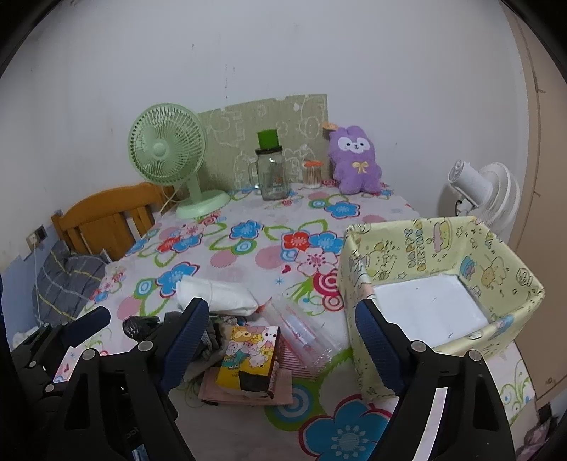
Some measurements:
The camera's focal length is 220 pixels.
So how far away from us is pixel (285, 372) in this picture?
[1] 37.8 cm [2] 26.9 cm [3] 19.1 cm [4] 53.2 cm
3
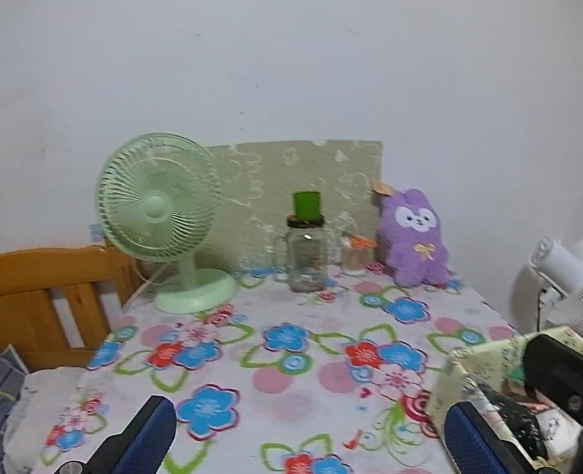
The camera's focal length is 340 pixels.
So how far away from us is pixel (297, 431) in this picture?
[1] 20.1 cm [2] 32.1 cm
2
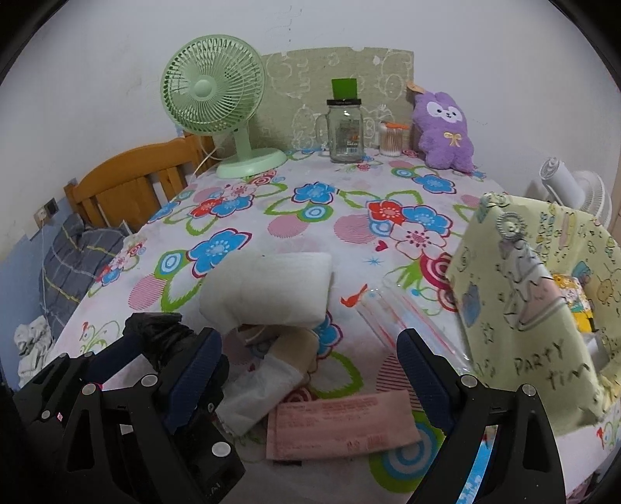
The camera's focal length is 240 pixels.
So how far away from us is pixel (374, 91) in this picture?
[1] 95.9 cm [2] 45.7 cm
2
